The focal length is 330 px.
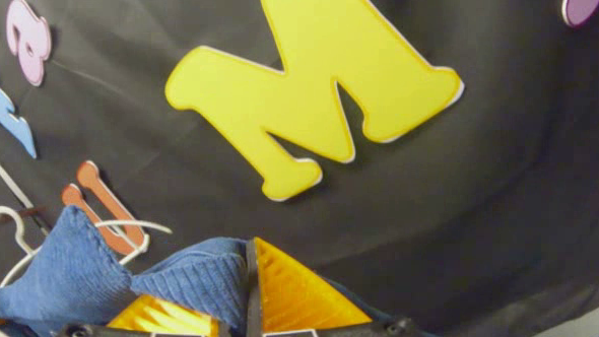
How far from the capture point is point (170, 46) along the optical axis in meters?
0.427

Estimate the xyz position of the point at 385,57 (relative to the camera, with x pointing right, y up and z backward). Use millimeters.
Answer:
(110, 148, -369)

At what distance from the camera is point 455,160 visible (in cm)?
42.6

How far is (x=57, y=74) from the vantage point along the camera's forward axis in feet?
1.694

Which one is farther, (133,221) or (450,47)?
(133,221)

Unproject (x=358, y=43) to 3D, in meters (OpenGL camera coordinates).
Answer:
(0.078, 0.168, -0.367)

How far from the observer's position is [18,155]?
2.402 ft

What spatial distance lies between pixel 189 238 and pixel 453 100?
1.902 ft

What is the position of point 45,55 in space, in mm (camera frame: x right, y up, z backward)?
(-533, 255, -494)

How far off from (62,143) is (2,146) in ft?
1.349

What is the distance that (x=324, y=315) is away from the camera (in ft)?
0.308

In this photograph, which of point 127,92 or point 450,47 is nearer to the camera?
point 450,47

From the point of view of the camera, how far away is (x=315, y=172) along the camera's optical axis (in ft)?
1.601

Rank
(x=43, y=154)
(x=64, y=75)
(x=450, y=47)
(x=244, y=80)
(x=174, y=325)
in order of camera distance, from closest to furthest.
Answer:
(x=174, y=325) < (x=450, y=47) < (x=244, y=80) < (x=64, y=75) < (x=43, y=154)

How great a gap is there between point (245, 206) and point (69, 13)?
53.0 centimetres

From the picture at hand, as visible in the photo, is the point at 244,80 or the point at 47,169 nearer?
the point at 244,80

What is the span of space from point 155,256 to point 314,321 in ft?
2.594

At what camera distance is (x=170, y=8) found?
0.392m

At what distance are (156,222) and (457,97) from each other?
0.639 metres

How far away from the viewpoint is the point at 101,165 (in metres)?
0.625

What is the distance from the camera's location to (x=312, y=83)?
0.411 m

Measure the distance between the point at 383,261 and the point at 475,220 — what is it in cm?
18.1

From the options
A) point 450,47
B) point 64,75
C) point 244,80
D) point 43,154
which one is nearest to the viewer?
point 450,47
